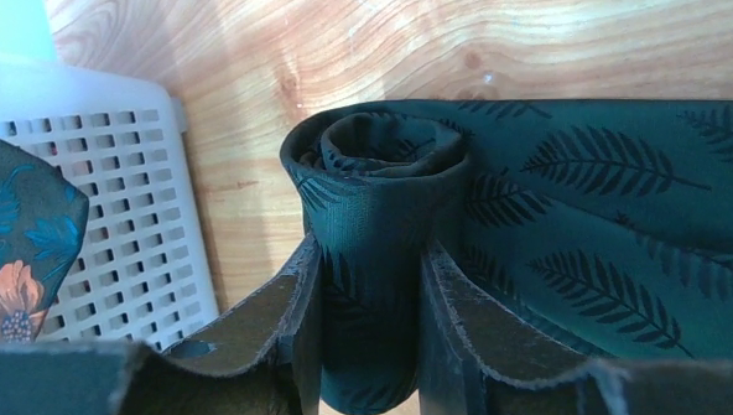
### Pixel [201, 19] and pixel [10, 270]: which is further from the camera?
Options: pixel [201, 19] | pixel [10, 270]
pixel [201, 19]

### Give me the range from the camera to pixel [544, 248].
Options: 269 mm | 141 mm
141 mm

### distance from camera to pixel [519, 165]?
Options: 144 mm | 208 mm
144 mm

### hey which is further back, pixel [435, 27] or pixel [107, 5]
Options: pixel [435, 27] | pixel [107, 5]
pixel [107, 5]

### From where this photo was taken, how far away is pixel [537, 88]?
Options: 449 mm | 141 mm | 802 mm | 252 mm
141 mm

